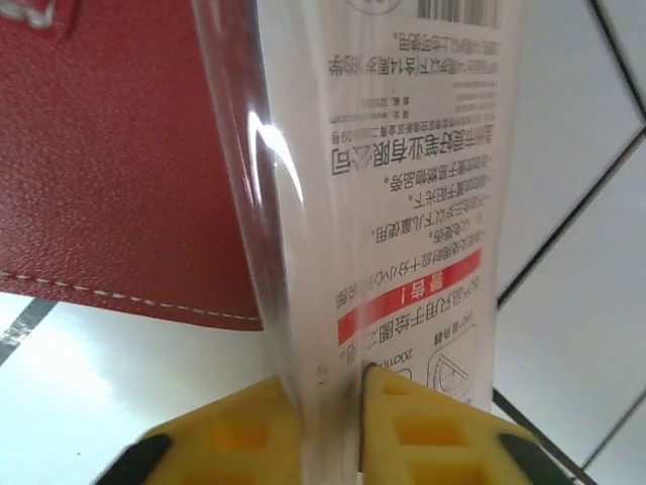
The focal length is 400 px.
how far away is the surface at (414, 262) from the camera in this shot
(A) 4.0 inches (B) 8.3 inches
-> (A)
Which is the far one, the surface at (115, 364) or the surface at (629, 166)?
(A) the surface at (115, 364) (B) the surface at (629, 166)
-> (B)
Tell me how far into the scene the surface at (304, 257) sits, measured from the camera.
(A) 4.8 inches (B) 2.1 inches (C) 3.2 inches (D) 1.4 inches
-> (C)
Estimate the distance between the camera and the surface at (148, 79).
(A) 10.6 inches (B) 3.1 inches (C) 5.7 inches
-> (B)
Between the surface at (304, 257) and the surface at (85, 319), what's the distance?
(A) 2.0 inches (B) 2.9 inches
-> (A)
Let me know the depth of the surface at (537, 125).
(A) 1.0 inches (B) 9.9 inches (C) 4.5 inches (D) 2.1 inches
-> (C)
The surface at (85, 319) is how far from the camera?
(A) 10.9 inches (B) 3.4 inches (C) 6.1 inches
-> (B)
